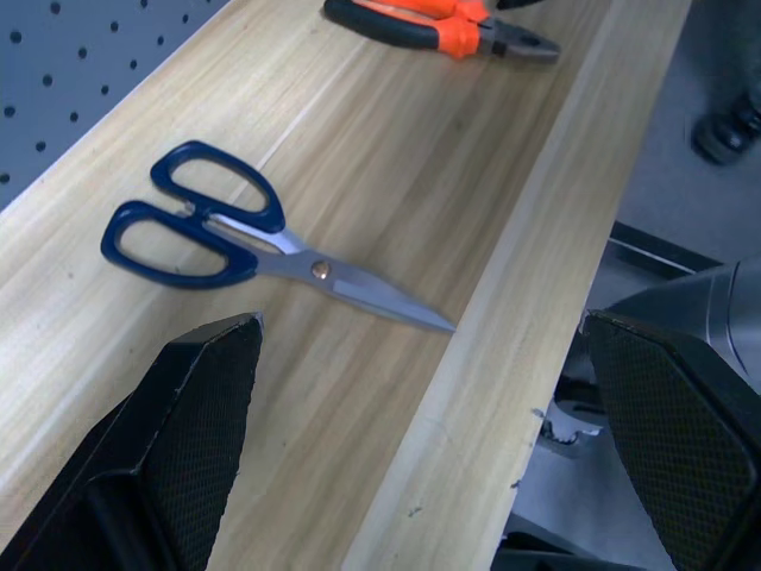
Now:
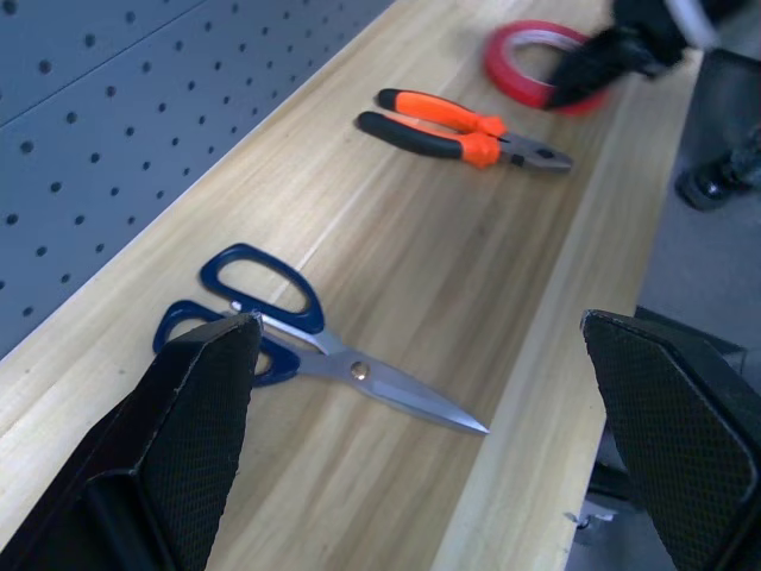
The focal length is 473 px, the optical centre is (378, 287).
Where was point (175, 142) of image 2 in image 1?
[114, 27]
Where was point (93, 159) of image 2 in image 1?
[16, 40]
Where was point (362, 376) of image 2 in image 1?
[323, 275]
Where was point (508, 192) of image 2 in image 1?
[488, 84]
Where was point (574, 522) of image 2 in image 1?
[543, 420]
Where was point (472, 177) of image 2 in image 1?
[450, 69]
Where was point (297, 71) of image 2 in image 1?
out of view
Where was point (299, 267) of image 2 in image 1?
[259, 165]
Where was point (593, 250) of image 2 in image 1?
[579, 145]
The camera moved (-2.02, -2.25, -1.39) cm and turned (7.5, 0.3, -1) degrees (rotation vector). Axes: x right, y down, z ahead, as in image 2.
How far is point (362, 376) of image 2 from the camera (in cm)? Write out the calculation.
Match in image 1: (323, 275)
Lens distortion: small
Corrected for the turn = (323, 275) rotated by (-7.5, -0.3, 1) degrees = (320, 336)
Disparity in x = 320 - 362 = -42 px
Pixels from centre = 320 - 378 = -58 px
Depth = (focal length × move right - pixels from centre × move ahead) / disparity = (473 × (-2.02) - (-58) × (-1.39)) / (-42) = (-955.46 - 80.62) / (-42) = -1036.08 / (-42) = 24.7 cm
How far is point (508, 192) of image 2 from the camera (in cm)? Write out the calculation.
Match in image 1: (488, 84)
Lens distortion: small
Corrected for the turn = (488, 84) rotated by (-7.5, -0.3, 1) degrees = (483, 156)
Disparity in y = 156 - 192 = -36 px
Pixels from centre = 156 - 287 = -131 px
Depth = (focal length × move down - pixels from centre × move ahead) / disparity = (473 × (-2.25) - (-131) × (-1.39)) / (-36) = (-1064.25 - 182.09) / (-36) = -1246.34 / (-36) = 34.6 cm
